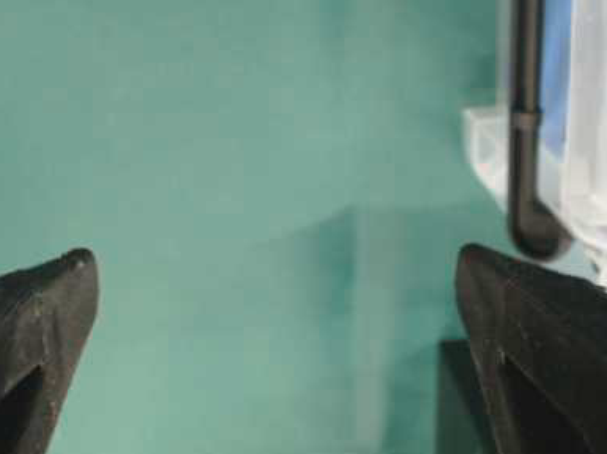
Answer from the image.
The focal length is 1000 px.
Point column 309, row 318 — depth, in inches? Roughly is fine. 17 in.
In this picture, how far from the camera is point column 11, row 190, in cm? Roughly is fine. 39 cm.
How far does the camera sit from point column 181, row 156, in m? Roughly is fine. 0.39 m.
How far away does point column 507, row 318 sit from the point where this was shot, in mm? 127 mm.
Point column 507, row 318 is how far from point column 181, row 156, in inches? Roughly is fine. 11 in.
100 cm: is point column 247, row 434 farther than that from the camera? No.
